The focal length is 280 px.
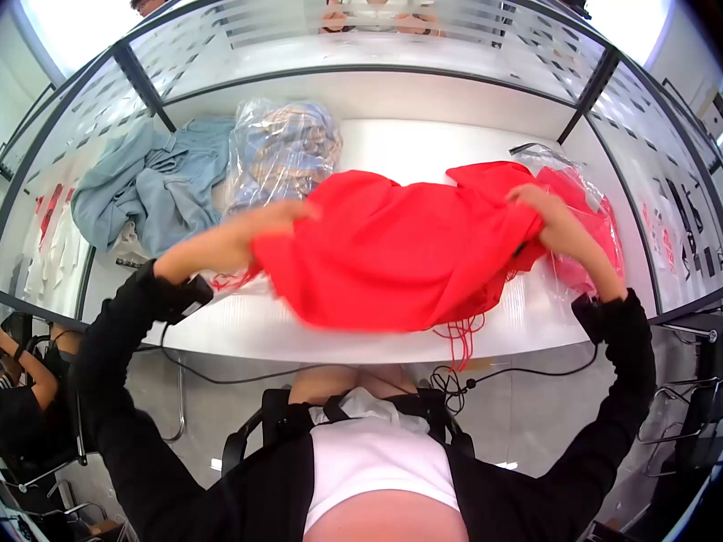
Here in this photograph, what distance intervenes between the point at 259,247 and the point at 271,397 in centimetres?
50.2

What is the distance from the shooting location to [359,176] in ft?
1.473

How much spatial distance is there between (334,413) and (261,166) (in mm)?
449

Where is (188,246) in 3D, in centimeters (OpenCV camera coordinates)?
(-17.2, -2.4, 23.9)

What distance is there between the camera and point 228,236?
24.5 centimetres

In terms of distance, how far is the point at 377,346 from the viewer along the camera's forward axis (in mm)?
407

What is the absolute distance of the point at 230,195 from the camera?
0.432m

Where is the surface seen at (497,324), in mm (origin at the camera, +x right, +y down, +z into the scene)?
(233, 91, 429)

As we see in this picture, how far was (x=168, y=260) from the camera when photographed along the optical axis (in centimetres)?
22.9

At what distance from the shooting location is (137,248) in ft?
1.224

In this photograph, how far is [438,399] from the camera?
0.605m

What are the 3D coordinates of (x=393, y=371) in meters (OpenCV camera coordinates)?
(0.075, 0.226, 0.595)

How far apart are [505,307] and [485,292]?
8.4 centimetres

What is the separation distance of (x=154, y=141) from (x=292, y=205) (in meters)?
0.387

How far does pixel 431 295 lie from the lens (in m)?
0.317

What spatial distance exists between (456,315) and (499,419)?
0.971m

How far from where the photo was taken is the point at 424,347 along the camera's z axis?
0.415m
